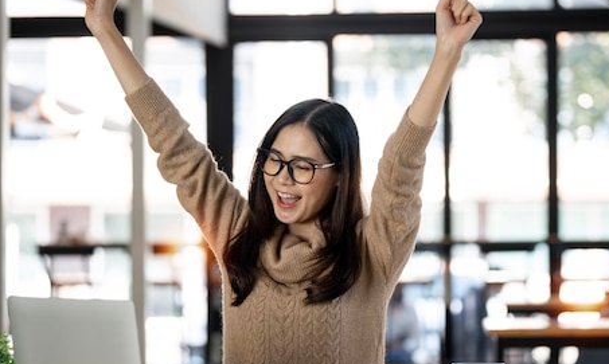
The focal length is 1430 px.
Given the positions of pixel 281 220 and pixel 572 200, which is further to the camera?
pixel 572 200

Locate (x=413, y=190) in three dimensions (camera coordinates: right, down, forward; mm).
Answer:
(190, 14, 2507)

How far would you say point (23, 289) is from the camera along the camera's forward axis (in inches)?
366

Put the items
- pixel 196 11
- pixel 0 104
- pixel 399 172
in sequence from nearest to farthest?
1. pixel 399 172
2. pixel 0 104
3. pixel 196 11

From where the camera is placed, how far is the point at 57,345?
225 cm

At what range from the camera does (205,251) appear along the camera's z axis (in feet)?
31.4

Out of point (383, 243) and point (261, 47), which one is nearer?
point (383, 243)

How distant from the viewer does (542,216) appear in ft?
31.7

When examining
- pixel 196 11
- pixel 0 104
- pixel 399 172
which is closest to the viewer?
pixel 399 172

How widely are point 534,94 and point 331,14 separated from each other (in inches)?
58.6

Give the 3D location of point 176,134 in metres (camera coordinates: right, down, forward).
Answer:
(-0.24, -0.09, 2.65)

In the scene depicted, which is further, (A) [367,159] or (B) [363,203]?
(A) [367,159]

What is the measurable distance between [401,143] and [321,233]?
0.27m

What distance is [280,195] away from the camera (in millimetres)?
2560

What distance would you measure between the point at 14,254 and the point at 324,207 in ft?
23.0

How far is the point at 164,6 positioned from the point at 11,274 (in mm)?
2201

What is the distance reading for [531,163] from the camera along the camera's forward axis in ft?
31.8

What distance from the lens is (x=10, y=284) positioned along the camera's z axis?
937 centimetres

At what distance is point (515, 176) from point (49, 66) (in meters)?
3.22

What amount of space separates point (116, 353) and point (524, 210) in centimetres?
771

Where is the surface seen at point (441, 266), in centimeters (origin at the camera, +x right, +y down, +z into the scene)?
(92, 57, 961)

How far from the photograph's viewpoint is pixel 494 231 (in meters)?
9.63

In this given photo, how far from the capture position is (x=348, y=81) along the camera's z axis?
32.2ft
